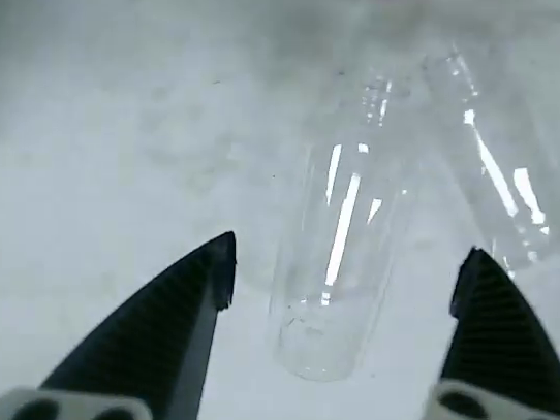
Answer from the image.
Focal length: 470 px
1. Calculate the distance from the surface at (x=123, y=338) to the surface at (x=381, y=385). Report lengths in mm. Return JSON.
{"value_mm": 172}
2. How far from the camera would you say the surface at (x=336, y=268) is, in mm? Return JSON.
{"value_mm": 199}
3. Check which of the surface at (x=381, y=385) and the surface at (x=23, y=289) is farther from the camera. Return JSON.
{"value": "surface at (x=381, y=385)"}
